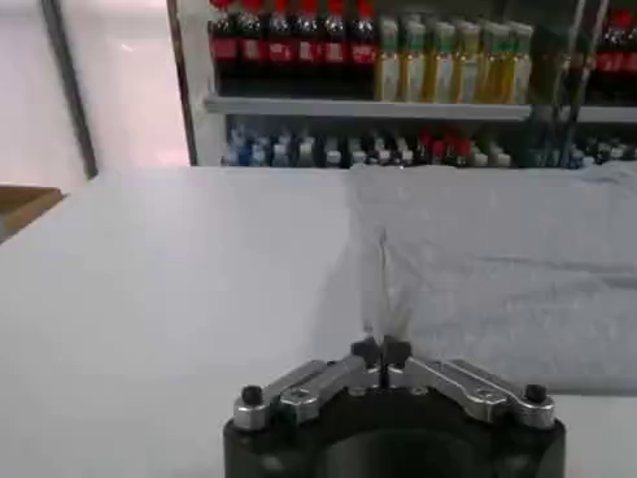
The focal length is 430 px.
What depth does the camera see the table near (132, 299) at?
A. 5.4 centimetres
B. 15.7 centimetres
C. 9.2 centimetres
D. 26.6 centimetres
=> D
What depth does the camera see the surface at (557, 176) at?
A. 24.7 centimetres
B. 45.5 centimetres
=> B
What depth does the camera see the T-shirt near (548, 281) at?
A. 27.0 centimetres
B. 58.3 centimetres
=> A
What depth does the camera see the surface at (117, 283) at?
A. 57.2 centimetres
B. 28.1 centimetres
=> B
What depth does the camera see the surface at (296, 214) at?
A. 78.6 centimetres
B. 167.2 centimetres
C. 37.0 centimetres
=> C
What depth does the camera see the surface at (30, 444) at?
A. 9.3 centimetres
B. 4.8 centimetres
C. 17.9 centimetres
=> C
